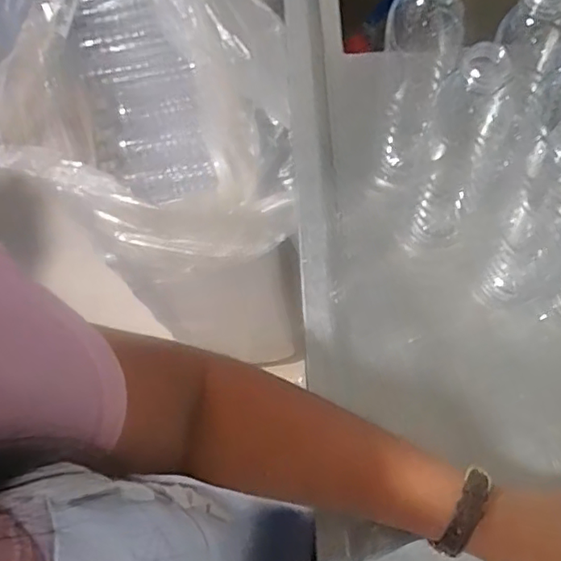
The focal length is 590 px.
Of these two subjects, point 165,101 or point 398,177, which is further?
point 165,101

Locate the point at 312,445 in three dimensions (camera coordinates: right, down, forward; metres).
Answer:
(0.020, 0.098, 0.345)

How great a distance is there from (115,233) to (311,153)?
31.2 centimetres

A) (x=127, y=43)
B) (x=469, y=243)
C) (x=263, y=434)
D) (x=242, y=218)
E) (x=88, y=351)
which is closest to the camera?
(x=88, y=351)

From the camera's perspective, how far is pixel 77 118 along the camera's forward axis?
96.5 centimetres

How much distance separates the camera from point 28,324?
10.97 inches

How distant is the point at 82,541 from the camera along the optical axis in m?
0.214

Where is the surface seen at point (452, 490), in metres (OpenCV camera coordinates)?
(0.103, 0.126, 0.338)

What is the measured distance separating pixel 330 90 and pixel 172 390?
0.400 m

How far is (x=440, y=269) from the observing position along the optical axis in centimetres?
54.0

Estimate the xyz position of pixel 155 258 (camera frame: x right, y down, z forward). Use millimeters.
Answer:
(-164, -28, 831)

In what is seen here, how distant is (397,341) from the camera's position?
0.513 m

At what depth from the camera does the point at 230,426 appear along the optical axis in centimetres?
34.6

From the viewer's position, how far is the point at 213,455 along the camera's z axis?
0.361 m

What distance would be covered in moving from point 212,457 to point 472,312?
275 mm

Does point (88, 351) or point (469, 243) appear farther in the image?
point (469, 243)

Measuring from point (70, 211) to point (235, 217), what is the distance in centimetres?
21.5

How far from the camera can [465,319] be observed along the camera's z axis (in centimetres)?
51.5

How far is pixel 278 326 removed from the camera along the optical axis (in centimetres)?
114.6

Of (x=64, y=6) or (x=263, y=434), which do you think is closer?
(x=263, y=434)

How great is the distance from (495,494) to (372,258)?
267 mm

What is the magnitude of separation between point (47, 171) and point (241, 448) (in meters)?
0.562

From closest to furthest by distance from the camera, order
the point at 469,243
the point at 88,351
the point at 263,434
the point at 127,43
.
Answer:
the point at 88,351 → the point at 263,434 → the point at 469,243 → the point at 127,43
